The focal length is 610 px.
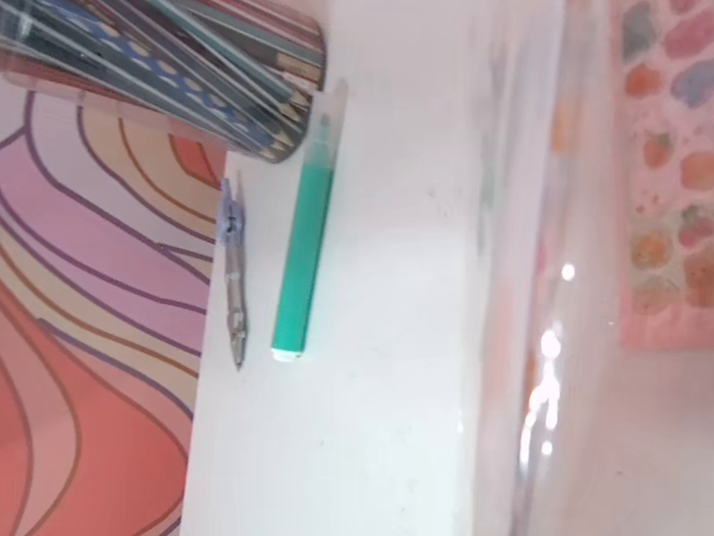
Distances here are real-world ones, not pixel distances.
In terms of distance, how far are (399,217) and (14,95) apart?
0.961 ft

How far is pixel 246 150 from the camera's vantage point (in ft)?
1.247

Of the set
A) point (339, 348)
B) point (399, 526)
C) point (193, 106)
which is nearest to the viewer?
point (399, 526)

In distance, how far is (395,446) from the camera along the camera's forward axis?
26.1 centimetres

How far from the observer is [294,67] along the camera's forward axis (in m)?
0.355

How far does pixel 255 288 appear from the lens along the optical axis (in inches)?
15.52

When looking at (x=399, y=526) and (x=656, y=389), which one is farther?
(x=399, y=526)

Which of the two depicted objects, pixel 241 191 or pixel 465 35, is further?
pixel 241 191

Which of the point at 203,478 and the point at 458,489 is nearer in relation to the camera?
the point at 458,489

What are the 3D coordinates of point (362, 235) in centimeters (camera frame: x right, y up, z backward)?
(0.5, 1.5, -30.9)

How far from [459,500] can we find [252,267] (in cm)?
22.0

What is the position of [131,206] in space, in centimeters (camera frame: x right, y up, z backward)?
(-15.4, 4.0, -48.0)

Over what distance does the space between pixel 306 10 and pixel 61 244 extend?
219 mm

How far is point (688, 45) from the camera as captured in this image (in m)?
0.175

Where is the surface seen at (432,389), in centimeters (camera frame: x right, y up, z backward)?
(3.2, -4.6, -24.7)

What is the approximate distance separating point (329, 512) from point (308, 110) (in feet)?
0.659

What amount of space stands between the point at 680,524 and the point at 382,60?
24.5cm

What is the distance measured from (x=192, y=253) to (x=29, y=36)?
21.7cm

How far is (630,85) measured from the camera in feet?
0.627

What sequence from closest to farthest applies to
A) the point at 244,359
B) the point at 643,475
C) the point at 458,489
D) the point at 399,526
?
the point at 643,475
the point at 458,489
the point at 399,526
the point at 244,359

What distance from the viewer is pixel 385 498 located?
0.856 feet

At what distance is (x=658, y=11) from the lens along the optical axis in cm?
18.7

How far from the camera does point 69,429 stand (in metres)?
0.454
